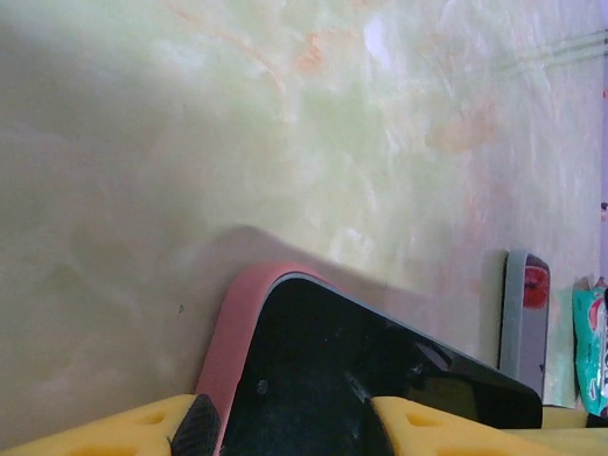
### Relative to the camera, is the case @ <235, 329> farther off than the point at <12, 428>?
yes

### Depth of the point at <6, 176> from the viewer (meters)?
0.073 m

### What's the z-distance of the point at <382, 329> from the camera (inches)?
5.2 in

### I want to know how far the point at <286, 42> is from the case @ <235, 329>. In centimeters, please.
8.0 cm

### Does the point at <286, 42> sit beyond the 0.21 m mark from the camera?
no

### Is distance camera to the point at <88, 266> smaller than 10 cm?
yes

